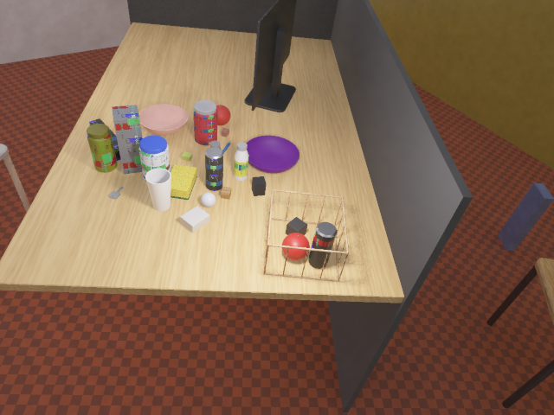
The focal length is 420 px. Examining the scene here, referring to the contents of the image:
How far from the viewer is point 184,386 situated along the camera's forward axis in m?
1.623

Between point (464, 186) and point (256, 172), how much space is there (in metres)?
0.699

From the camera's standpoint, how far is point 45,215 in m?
1.164

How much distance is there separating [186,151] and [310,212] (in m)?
0.478

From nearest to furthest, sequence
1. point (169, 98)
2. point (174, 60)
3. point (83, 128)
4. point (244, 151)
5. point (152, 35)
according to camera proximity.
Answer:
1. point (244, 151)
2. point (83, 128)
3. point (169, 98)
4. point (174, 60)
5. point (152, 35)

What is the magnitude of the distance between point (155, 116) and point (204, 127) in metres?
0.244

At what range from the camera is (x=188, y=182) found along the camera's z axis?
126.1 centimetres

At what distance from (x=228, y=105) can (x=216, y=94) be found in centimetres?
9.5

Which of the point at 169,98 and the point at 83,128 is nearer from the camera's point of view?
the point at 83,128

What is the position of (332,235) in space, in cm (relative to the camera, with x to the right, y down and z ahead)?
(13.7, 6.9, 103.9)

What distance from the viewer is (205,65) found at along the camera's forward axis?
6.186ft

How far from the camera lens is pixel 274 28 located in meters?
1.500

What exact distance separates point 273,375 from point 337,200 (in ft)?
2.651

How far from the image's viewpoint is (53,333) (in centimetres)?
172.2

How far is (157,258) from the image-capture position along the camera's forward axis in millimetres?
1098

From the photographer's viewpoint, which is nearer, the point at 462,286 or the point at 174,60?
the point at 174,60

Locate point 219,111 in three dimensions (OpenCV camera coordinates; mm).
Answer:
(-205, -344, 1509)

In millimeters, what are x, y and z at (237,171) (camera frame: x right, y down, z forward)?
(-124, -113, 1327)

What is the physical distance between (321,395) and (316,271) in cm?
77.9

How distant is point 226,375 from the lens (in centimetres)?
167.0

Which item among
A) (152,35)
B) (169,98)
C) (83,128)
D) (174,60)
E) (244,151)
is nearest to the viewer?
(244,151)

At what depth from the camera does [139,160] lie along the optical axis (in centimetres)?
129.9

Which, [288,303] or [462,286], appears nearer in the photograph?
[288,303]
